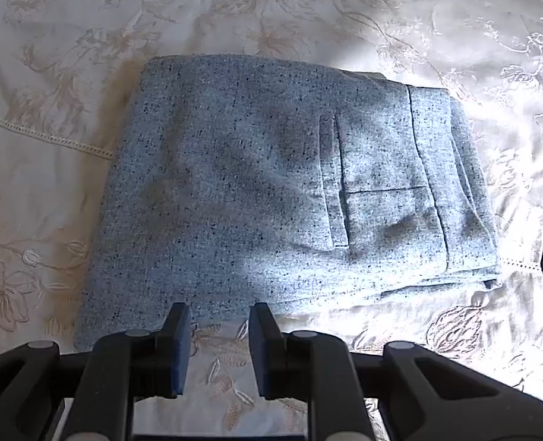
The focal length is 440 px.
### Find the depth of the spot at x=331, y=16.
1. 48 centimeters
2. 28 centimeters
3. 81 centimeters
1

### What's the z-distance of the spot at x=246, y=364 from the camera?
1. 18 centimeters
2. 29 centimeters
3. 47 centimeters
2

### Report the depth value at the spot at x=76, y=0.
1. 47 centimeters
2. 28 centimeters
3. 17 centimeters
1

### what is distance of the spot at x=205, y=313 to the camera
1. 30 centimeters
2. 52 centimeters
1

### Estimate the camera's range to the spot at x=480, y=249.
1. 16 centimeters
2. 7 centimeters
3. 69 centimeters
4. 33 centimeters
4

### From the spot at x=246, y=364, how far is the spot at x=286, y=413?
1. 4 centimeters
2. 3 centimeters
1

### Quick one: depth of the spot at x=286, y=413?
1. 61 centimeters
2. 28 centimeters
2

